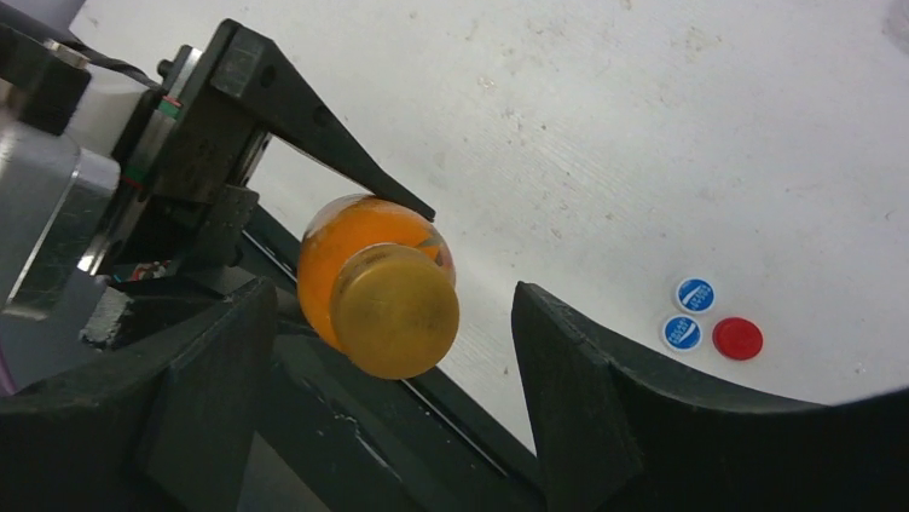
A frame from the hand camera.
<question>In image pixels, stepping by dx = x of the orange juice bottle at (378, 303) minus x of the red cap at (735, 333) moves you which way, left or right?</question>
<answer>left</answer>
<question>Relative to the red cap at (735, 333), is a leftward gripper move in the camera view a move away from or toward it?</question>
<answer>away from</answer>
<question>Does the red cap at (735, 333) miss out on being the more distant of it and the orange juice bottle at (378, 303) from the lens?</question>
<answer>no</answer>
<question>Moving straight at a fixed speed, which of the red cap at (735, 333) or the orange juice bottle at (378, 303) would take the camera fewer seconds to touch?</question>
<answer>the orange juice bottle</answer>
